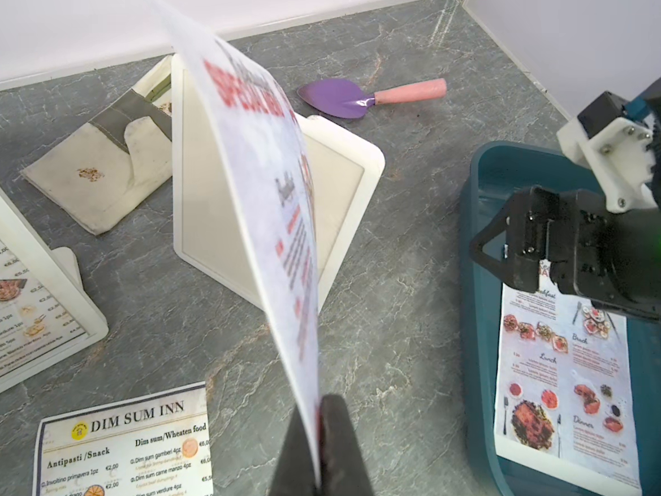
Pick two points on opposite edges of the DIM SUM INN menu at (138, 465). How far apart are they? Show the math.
Actual size ~ 14.5 cm
Edges: (34, 465), (211, 465)
Size in the image = 211 - 34 = 177 px
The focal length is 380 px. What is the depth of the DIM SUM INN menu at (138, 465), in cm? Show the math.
Depth = focal length * actual size / size in the image = 380 * 14.5 / 177 = 31.1 cm
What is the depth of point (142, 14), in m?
0.547
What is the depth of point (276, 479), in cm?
6.8
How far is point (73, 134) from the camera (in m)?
0.476
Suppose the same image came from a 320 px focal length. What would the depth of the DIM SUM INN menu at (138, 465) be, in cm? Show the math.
Depth = focal length * actual size / size in the image = 320 * 14.5 / 177 = 26.2 cm
